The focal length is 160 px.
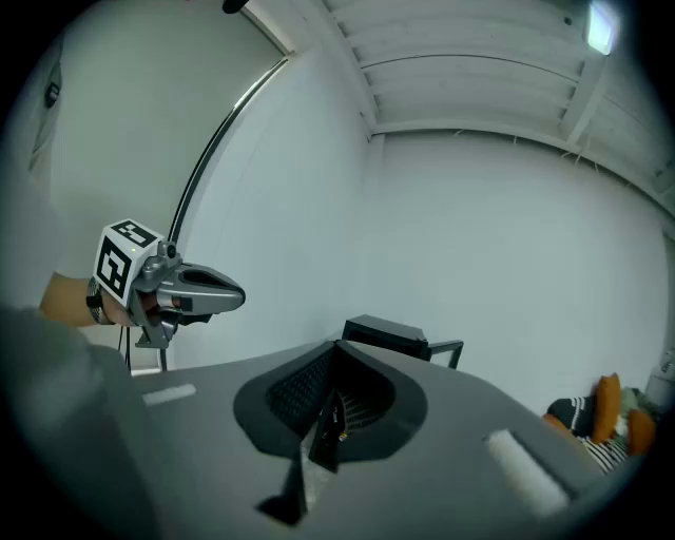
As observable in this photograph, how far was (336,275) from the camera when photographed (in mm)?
1214

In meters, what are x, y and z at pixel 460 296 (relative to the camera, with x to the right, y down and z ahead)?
(0.855, 0.209, 0.950)

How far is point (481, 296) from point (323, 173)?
1354 millimetres

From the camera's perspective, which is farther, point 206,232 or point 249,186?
point 249,186

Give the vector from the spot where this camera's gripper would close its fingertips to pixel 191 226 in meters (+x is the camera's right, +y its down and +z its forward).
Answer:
(-0.469, -0.186, 0.294)

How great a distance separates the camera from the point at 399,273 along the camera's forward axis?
1.185 m

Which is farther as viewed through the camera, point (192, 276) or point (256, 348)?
point (256, 348)

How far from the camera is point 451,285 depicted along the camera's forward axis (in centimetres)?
99.4

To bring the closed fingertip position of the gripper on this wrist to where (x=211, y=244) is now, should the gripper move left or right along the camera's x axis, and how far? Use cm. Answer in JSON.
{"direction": "left", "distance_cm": 43.6}

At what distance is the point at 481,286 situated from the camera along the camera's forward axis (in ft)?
2.935

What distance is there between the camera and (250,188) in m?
0.563

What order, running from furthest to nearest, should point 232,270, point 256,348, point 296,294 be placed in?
point 296,294
point 256,348
point 232,270

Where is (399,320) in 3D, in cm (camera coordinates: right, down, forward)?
(44.9, 39.1, 110.4)

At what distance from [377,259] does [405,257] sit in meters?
0.229

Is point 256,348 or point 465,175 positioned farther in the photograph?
point 465,175

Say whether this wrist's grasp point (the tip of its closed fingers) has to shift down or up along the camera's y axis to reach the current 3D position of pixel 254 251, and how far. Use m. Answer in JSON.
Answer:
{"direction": "up", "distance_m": 0.119}

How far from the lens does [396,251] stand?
4.056 feet

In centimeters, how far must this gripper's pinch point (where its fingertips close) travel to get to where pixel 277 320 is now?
76.2

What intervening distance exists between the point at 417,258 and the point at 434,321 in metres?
0.475

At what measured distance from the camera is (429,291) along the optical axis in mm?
1055

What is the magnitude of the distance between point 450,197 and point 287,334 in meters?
1.595

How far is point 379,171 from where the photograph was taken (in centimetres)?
140.6

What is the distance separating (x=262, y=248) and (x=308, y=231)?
0.315 metres

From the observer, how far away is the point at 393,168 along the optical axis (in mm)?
1408

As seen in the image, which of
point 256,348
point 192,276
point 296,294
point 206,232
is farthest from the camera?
point 296,294

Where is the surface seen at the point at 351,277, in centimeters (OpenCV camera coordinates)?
(11.5, 9.2, 135.4)

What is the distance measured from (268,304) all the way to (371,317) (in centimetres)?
67.2
